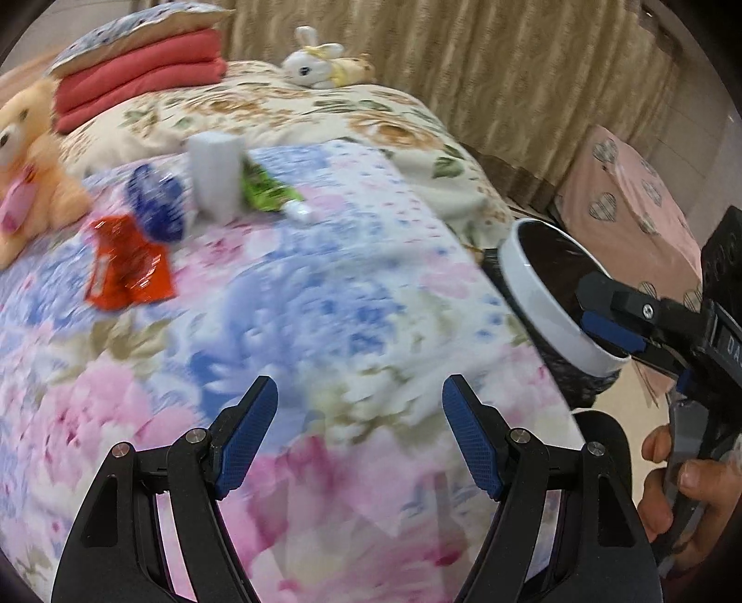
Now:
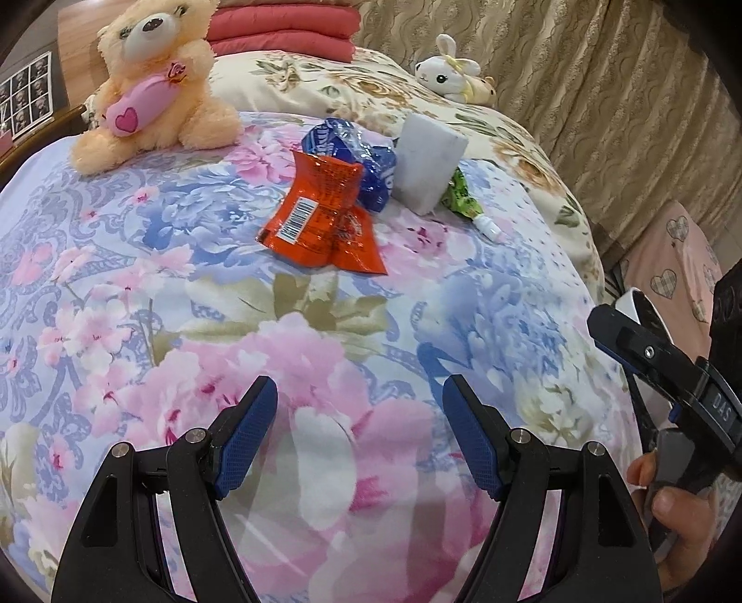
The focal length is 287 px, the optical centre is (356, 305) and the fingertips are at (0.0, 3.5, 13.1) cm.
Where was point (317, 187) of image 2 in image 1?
[105, 243]
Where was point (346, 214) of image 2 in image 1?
[139, 256]
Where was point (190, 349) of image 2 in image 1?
[52, 393]
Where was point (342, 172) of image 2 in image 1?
[114, 228]
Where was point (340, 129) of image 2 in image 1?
[142, 175]
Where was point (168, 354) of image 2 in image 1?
[42, 400]
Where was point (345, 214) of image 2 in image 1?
[138, 256]
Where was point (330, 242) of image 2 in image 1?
[120, 286]
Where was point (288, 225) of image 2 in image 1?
[96, 281]
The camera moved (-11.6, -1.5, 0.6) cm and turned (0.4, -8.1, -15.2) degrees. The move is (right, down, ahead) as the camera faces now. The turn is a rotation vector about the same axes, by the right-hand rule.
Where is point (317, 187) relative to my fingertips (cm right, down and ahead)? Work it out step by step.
Match in image 1: (105, 243)
Lens distortion: too large to triangulate
Estimated depth ≈ 16.0 cm
Right of the camera ≈ -2.4 cm
Down from the camera ≈ -7.0 cm
Offset = (right, down, depth) - fingertips = (-2.4, -7.0, 16.0) - (0.0, 3.5, 13.1) = (-2.4, -10.5, 2.9) cm
Is that point where the fingertips would close? no
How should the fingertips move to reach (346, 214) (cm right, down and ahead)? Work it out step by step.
Match in image 1: (139, 256)
Lens distortion: too large to triangulate
Estimated depth ≈ 17.1 cm
Right of the camera ≈ -0.7 cm
Down from the camera ≈ -5.6 cm
Offset = (right, down, depth) - fingertips = (-0.7, -5.6, 17.1) - (0.0, 3.5, 13.1) = (-0.7, -9.1, 4.0) cm
Is that point where the fingertips would close? no
